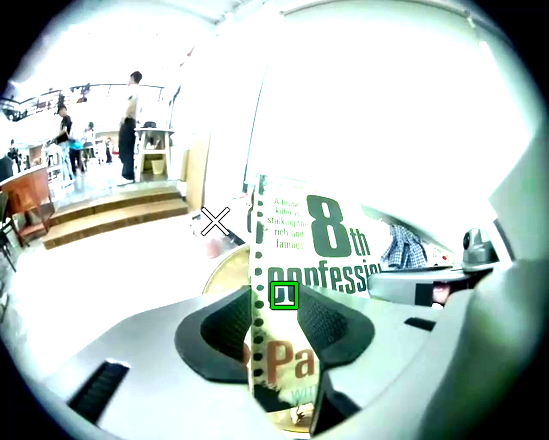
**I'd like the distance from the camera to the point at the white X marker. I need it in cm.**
89.8 centimeters

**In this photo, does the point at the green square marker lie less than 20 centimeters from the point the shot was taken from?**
yes

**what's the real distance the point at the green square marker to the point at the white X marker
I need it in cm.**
90.1 centimeters

